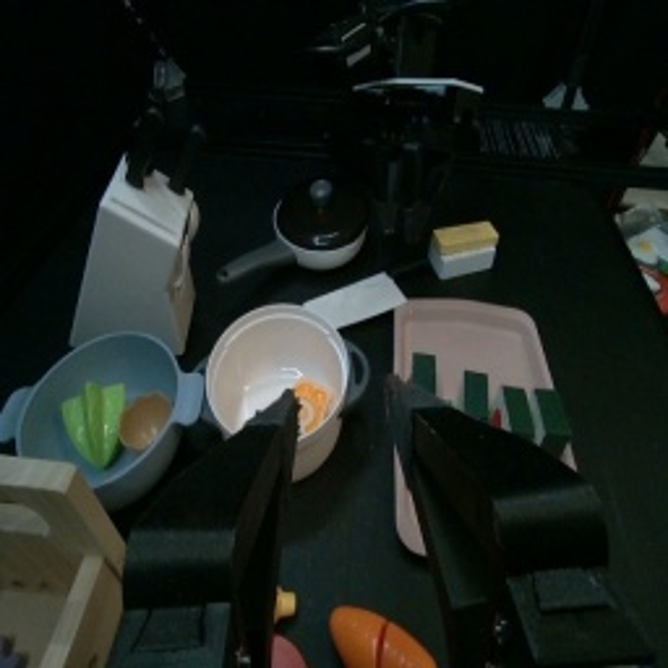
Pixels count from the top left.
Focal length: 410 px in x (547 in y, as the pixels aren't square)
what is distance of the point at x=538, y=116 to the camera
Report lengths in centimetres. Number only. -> 69.1
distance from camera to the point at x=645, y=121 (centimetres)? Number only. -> 66.7
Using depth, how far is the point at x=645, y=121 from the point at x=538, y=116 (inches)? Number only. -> 6.6
